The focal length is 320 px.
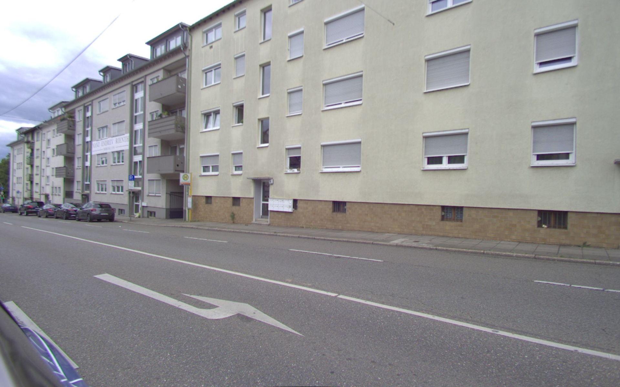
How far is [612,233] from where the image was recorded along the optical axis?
29.6ft

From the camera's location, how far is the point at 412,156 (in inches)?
498

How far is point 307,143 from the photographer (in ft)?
52.5

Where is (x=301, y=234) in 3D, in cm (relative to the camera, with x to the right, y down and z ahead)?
(-16, 179, 1407)

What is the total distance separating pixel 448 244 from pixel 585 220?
3834 mm

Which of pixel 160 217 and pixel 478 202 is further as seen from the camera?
pixel 160 217

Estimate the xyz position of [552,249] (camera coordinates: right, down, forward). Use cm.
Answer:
(700, 157, 911)

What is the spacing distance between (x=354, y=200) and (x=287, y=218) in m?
4.18

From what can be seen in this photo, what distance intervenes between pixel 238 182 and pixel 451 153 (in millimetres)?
12128

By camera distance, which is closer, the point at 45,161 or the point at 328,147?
the point at 328,147

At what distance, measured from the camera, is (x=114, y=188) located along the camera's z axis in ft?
103

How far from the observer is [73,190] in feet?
135

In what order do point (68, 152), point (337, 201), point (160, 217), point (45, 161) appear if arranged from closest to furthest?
point (337, 201) → point (160, 217) → point (68, 152) → point (45, 161)

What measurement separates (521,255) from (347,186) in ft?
24.2

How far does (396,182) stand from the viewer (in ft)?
42.8

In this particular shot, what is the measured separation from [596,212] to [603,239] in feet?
2.45

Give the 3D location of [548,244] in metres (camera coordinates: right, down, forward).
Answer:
(7.40, 1.54, 9.80)

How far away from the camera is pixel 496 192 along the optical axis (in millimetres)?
10820

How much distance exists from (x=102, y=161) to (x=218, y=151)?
825 inches

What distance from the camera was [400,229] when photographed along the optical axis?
42.4ft

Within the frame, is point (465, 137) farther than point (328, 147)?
No

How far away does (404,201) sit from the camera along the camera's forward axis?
42.0 ft

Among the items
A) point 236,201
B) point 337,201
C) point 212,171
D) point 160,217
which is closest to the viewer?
point 337,201
